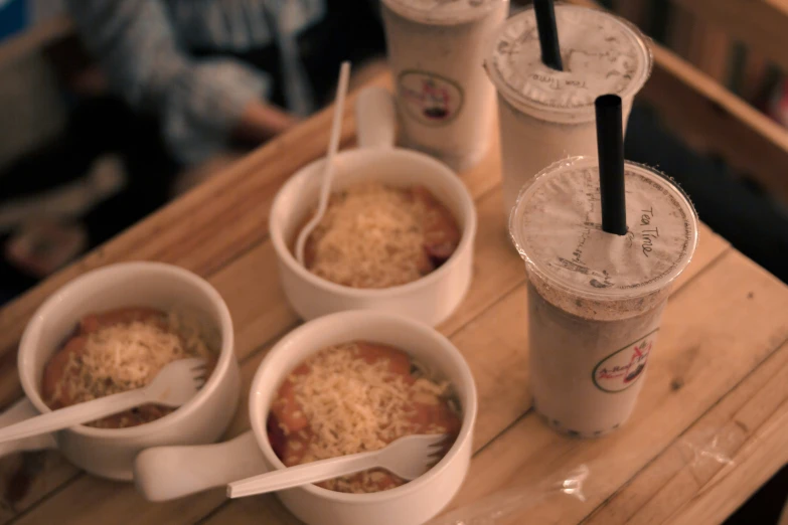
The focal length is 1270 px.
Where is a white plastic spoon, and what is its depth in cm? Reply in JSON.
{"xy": [328, 162], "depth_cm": 78.3}
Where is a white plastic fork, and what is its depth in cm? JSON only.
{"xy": [388, 459], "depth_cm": 65.9}
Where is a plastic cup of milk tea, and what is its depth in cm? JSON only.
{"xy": [596, 288], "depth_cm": 60.5}
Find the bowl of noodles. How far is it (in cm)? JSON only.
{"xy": [128, 357], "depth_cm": 69.8}
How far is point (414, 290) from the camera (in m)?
0.716
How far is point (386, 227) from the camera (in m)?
0.762
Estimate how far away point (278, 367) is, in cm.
69.5
